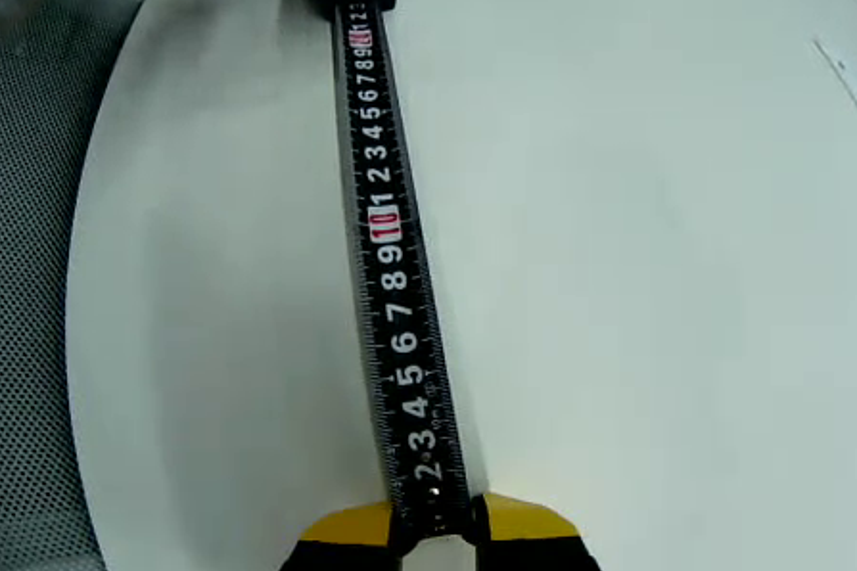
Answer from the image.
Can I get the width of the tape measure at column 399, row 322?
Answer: approx. 2.3cm
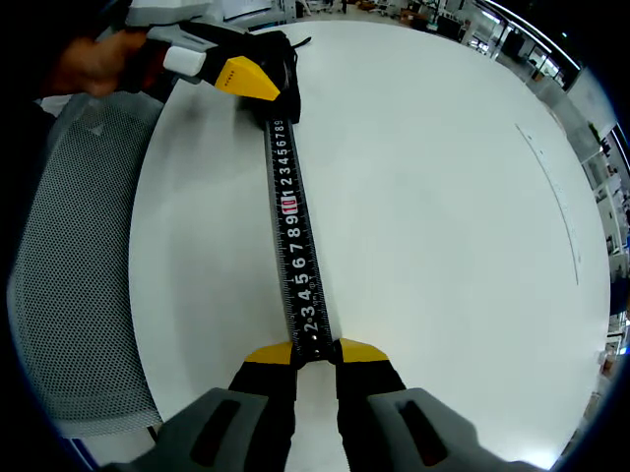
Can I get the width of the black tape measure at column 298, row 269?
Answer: approx. 2.2cm
